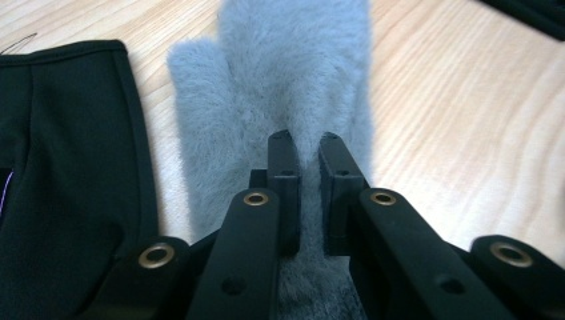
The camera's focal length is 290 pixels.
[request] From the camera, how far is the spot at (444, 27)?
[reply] 7.3 inches
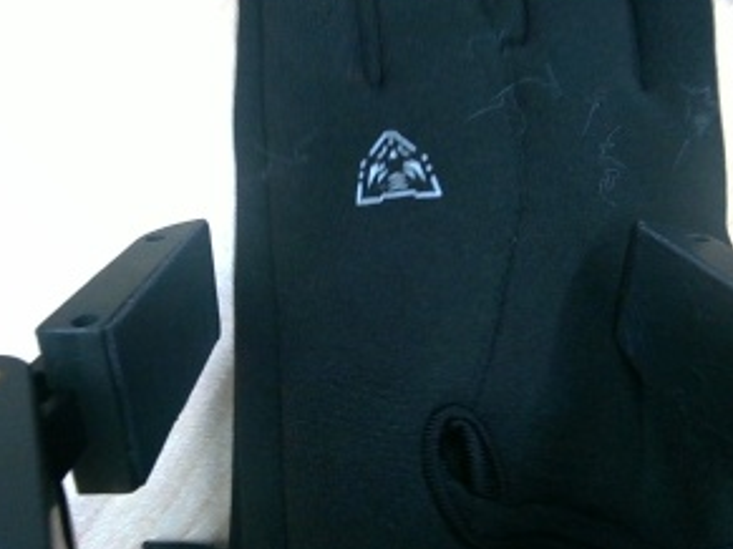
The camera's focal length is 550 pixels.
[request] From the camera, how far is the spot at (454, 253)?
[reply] 4.2 inches
